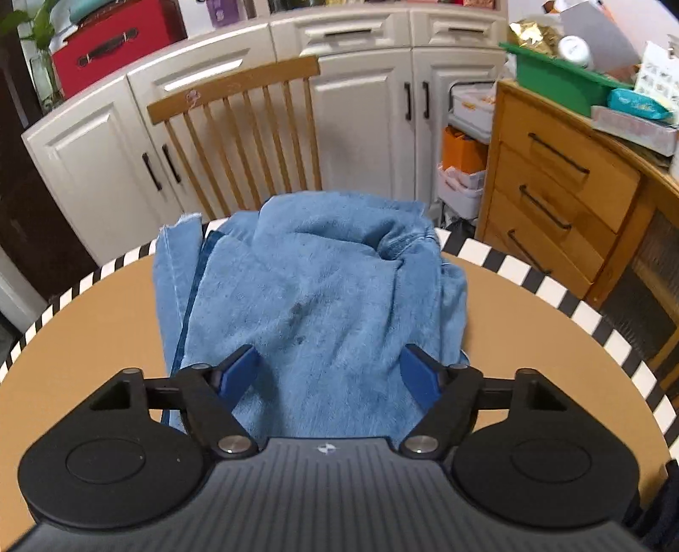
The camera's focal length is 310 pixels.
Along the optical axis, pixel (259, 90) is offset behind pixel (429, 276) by 21.4 inches.
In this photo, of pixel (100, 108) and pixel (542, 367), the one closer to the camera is pixel (542, 367).
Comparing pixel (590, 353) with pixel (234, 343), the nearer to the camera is pixel (234, 343).
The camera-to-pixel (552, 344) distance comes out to 8.2 inches.
